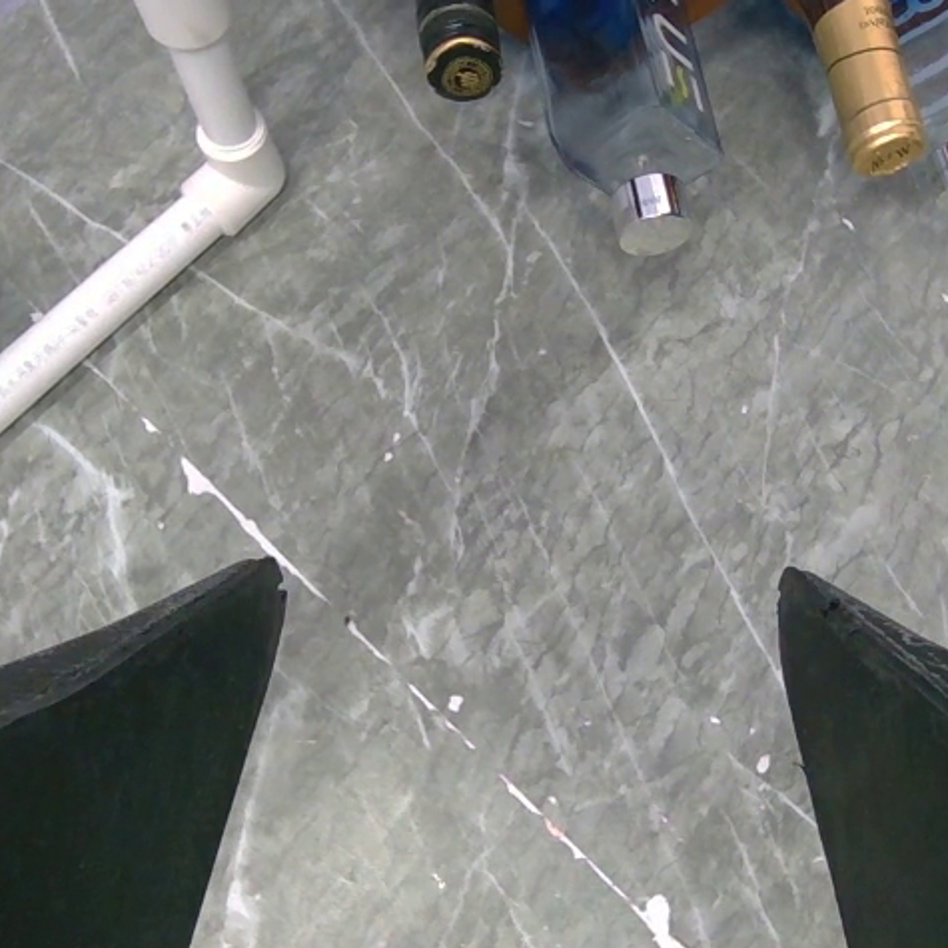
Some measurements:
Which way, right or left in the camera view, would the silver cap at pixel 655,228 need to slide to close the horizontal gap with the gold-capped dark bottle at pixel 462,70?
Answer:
left
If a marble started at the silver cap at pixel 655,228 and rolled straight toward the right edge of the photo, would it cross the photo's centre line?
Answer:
no
